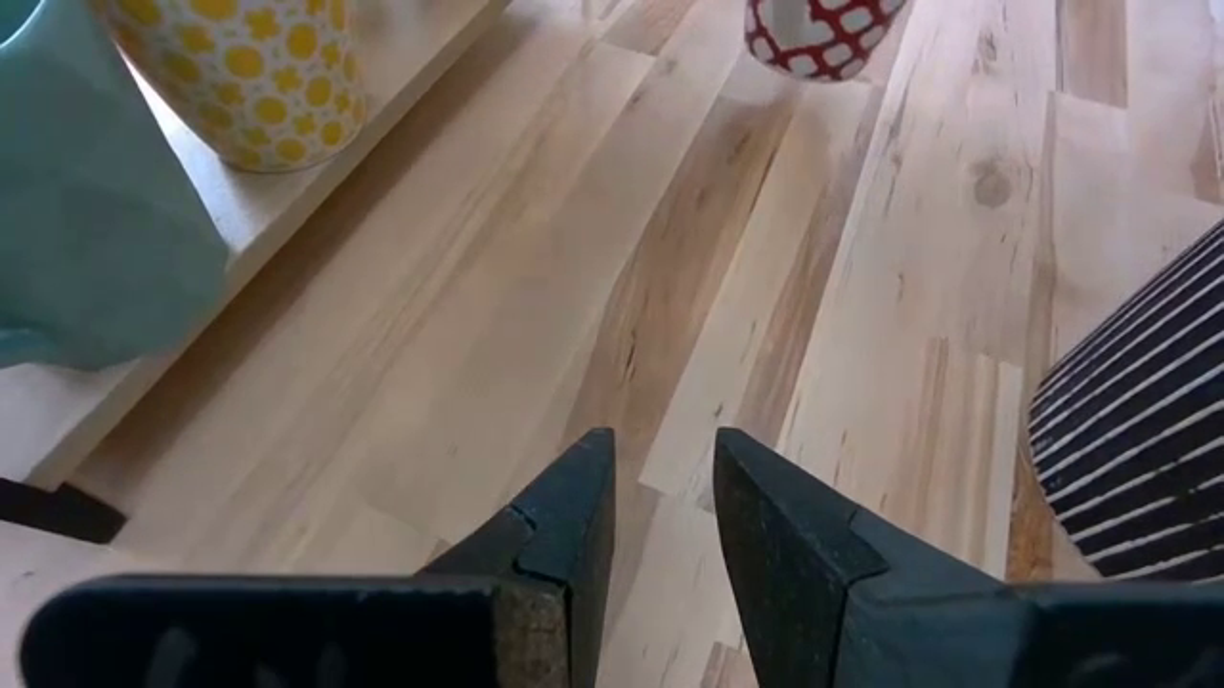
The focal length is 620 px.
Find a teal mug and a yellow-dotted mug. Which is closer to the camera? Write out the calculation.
Teal mug: at (111, 247), depth ≈ 17.1 cm
Yellow-dotted mug: at (249, 60), depth ≈ 19.9 cm
Depths: 17.1 < 19.9
Closer: teal mug
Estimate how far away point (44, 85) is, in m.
0.138
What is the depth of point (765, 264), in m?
0.288
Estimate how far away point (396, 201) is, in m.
0.302
